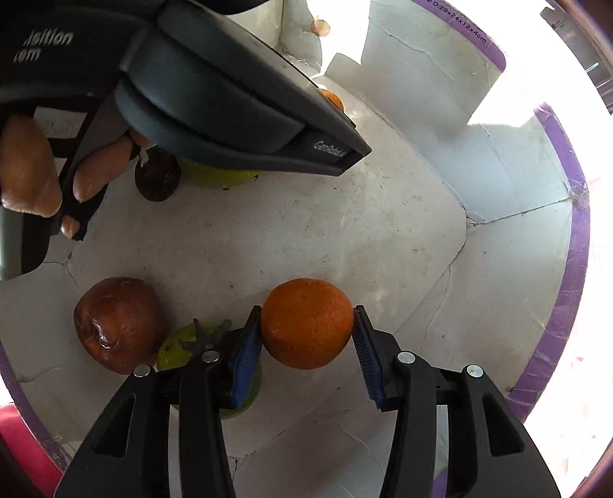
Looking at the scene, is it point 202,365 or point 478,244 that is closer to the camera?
point 202,365

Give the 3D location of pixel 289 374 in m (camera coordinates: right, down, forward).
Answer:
(-0.012, 0.079, 0.143)

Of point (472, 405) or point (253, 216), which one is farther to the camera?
point (253, 216)

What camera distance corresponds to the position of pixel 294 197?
0.150 m

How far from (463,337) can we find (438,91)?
0.483 ft

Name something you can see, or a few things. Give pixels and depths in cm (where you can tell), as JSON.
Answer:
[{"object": "dark small fruit", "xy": [157, 177], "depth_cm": 12.1}, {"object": "brown wrinkled fruit", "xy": [118, 323], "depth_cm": 8.9}, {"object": "green fruit", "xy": [215, 177], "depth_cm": 11.3}, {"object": "box floor", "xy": [306, 230], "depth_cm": 15.0}, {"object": "stem", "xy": [188, 344]}]

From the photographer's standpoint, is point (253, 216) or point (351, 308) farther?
point (253, 216)

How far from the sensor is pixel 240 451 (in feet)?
0.440

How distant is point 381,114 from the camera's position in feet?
0.511

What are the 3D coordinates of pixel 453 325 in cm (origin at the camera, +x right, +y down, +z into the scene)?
(8.4, 4.0, 11.3)

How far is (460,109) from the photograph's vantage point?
0.103 meters

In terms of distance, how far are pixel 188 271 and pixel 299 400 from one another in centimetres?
11.5

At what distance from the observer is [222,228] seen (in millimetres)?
145

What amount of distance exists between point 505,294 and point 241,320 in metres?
0.155

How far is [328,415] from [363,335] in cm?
8.5

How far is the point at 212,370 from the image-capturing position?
0.219ft

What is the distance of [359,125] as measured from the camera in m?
0.157

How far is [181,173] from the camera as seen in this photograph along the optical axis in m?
0.131
